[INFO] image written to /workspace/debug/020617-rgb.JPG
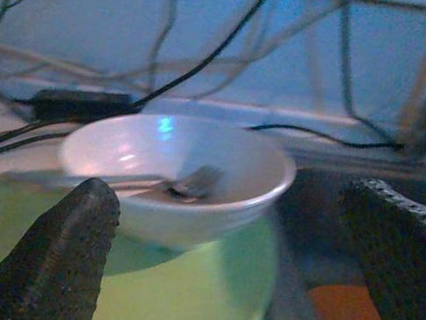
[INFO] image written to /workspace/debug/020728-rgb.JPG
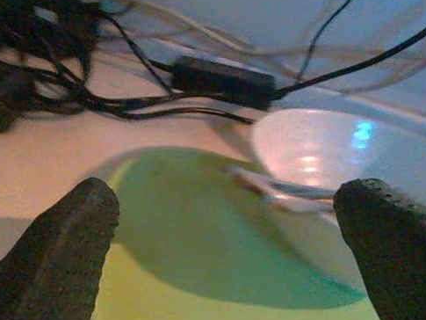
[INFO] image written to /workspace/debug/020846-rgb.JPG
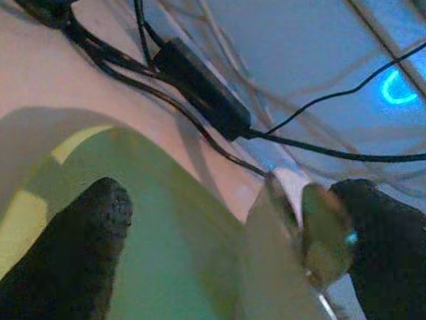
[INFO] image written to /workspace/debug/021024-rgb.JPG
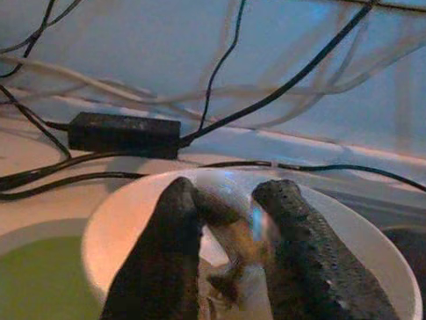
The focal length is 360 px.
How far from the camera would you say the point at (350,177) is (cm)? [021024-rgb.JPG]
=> Around 43.5 cm.
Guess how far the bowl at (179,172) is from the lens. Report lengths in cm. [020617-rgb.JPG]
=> Around 30.6 cm.
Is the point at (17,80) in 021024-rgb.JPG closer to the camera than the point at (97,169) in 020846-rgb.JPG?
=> No.
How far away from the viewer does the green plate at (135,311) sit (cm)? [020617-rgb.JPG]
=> Around 19.9 cm.
